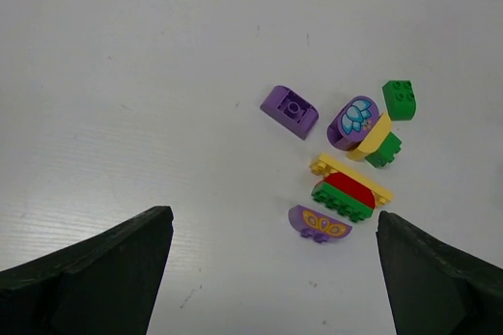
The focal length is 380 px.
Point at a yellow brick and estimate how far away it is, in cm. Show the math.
Position in the image: (373, 136)
Endpoints: (355, 160), (390, 118)
Apparent span = √((390 − 355)² + (160 − 118)²) = 55 px
True span ≈ 6.4 cm
Depth = focal length × true span / apparent span = 380 × 6.4 / 55 = 44.2 cm
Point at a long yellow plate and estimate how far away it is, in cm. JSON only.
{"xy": [326, 165], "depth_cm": 41.1}
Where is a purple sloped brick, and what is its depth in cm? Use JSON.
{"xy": [290, 111], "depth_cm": 41.8}
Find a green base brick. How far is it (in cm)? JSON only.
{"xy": [341, 203], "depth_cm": 40.1}
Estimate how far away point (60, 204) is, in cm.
34.6
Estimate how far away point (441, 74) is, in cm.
52.8
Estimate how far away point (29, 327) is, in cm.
6.9
